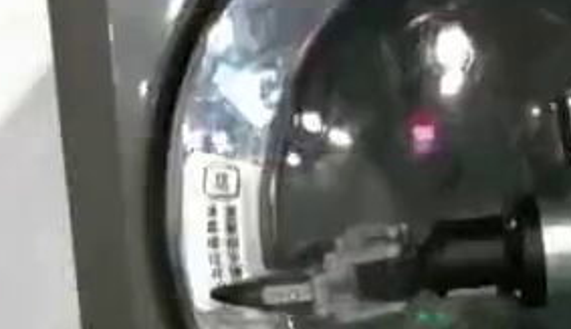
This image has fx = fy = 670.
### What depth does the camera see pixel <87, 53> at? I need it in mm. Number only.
521

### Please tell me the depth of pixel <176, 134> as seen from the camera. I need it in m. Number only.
0.497

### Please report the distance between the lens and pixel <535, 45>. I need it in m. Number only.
0.571

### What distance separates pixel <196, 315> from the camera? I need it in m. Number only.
0.473

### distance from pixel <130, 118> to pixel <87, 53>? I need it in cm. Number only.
5.6

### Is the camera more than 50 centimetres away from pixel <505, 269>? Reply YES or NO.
NO

